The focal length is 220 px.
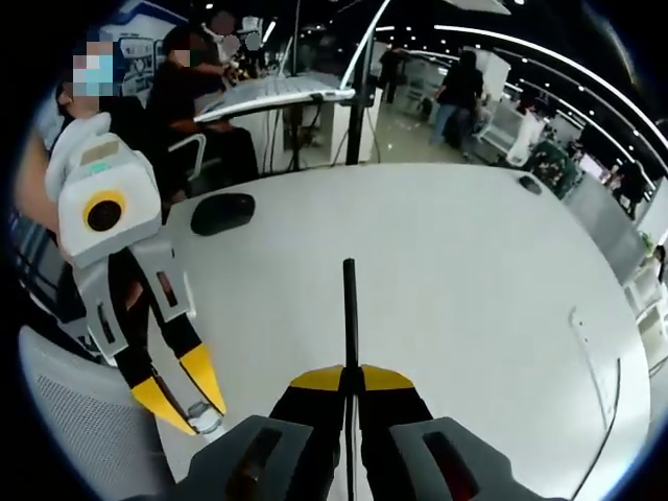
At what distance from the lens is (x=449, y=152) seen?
2.444 meters

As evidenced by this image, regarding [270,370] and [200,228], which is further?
[200,228]

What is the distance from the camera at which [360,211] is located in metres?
0.313

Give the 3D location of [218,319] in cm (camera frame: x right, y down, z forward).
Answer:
(-12.7, 6.0, 19.2)

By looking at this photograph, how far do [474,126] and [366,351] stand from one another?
10.839 ft

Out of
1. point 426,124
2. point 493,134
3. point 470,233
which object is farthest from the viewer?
point 426,124

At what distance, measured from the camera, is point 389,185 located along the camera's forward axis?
0.370m

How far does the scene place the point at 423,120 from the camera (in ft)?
10.848

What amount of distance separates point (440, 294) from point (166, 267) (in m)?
0.262

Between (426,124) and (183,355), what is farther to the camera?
(426,124)

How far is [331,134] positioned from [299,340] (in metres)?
1.756

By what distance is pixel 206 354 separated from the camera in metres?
0.108

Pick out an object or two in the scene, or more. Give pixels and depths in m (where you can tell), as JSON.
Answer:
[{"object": "gland", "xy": [206, 421], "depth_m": 0.085}, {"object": "cable", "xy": [350, 314]}]

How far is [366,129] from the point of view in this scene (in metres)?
1.530

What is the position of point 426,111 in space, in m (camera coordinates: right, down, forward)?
(1.482, -2.689, 3.126)

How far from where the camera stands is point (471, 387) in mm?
167

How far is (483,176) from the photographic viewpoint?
0.472 metres

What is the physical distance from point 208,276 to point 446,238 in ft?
1.046
